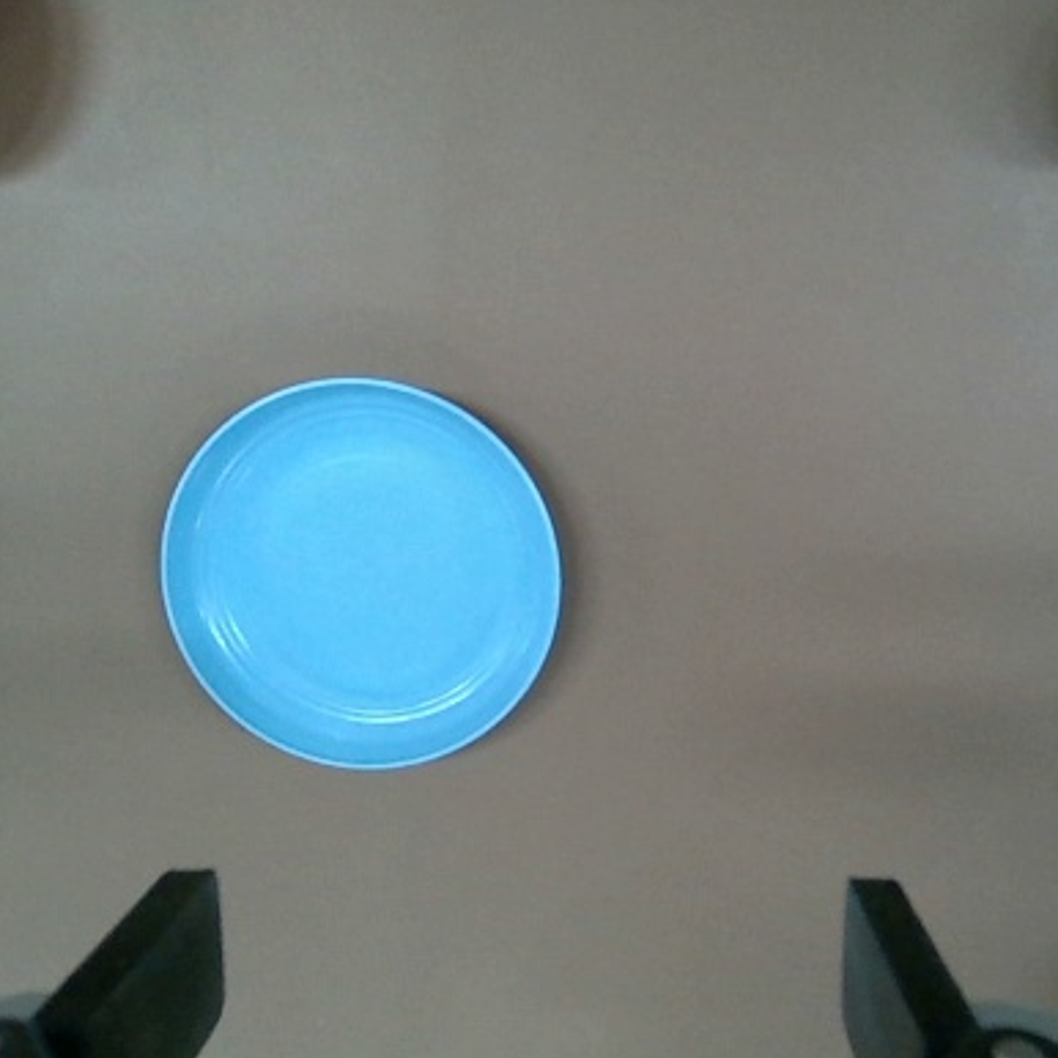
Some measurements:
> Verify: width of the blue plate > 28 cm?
no
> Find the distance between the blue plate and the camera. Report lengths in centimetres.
54.0 cm
